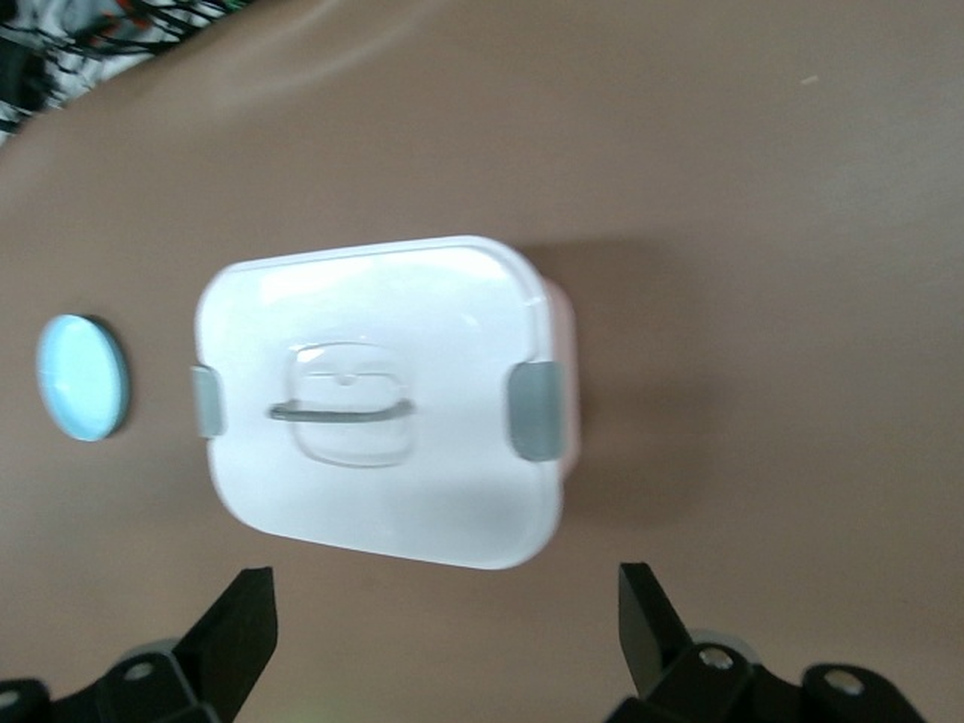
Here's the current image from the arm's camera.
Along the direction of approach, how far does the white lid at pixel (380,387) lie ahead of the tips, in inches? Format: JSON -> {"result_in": 11.0}
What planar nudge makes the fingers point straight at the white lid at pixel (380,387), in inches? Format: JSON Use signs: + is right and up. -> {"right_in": -2.6, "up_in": 0.4}
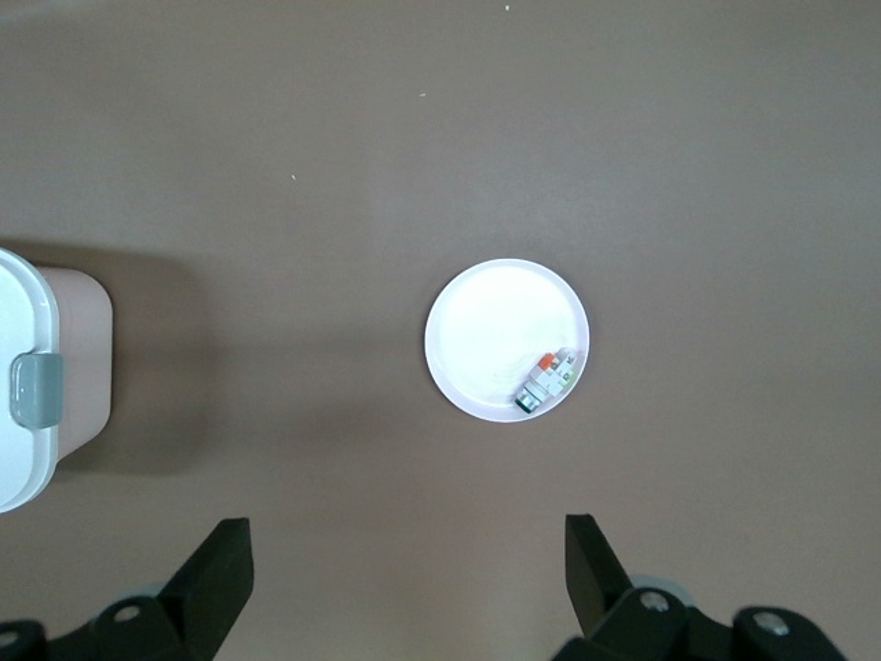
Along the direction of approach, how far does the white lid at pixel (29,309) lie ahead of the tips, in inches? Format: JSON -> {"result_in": 11.5}
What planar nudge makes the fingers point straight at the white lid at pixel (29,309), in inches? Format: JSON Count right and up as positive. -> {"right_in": -13.2, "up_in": 1.8}
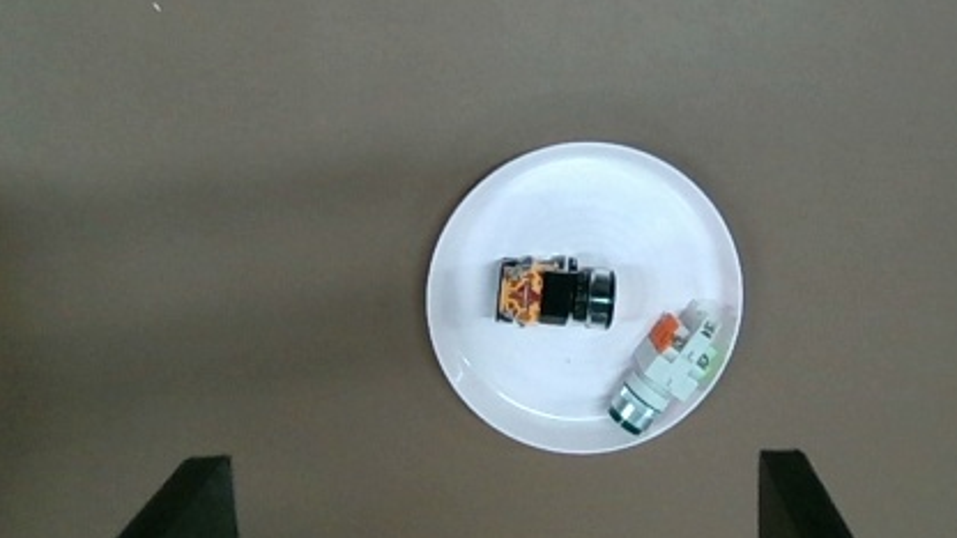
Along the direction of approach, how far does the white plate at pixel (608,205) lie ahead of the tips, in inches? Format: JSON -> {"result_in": 14.3}
